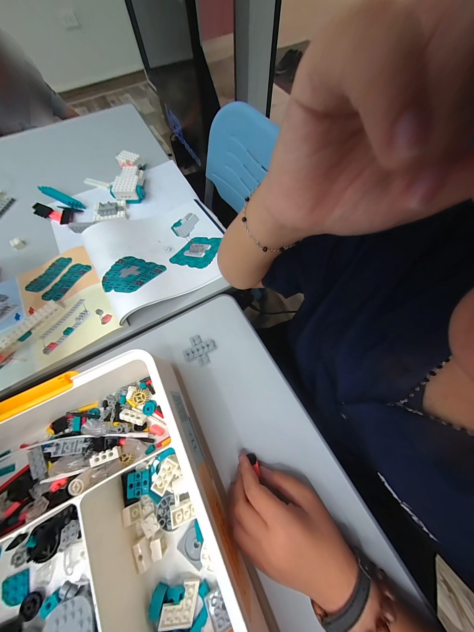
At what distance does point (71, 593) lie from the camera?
20.1 cm

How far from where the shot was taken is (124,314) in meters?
0.30

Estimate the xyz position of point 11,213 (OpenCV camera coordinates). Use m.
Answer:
(-0.478, -0.217, 0.431)

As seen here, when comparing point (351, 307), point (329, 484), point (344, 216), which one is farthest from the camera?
point (329, 484)

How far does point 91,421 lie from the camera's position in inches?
9.96

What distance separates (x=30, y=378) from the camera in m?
0.29

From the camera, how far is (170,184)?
0.46 m

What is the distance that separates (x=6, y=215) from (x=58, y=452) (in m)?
0.51

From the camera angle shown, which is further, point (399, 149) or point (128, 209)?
point (128, 209)

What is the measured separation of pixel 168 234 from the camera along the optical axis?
400 millimetres

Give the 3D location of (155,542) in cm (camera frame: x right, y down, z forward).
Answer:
(-8.4, 23.4, 21.0)

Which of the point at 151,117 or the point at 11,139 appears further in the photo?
the point at 151,117

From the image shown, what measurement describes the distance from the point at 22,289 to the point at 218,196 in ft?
1.90

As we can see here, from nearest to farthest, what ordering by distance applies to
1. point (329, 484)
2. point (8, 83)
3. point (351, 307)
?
point (351, 307), point (329, 484), point (8, 83)

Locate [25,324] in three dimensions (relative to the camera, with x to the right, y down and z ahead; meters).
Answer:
(-0.319, 0.012, 0.307)

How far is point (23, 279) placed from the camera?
1.168ft

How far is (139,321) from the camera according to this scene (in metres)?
0.33

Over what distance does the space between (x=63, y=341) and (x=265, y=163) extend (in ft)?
1.89

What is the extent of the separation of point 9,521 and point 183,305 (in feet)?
1.03

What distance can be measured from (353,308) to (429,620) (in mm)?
319

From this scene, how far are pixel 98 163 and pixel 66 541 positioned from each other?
99.1 cm

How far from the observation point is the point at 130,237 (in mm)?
375

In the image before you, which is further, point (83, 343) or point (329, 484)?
point (83, 343)
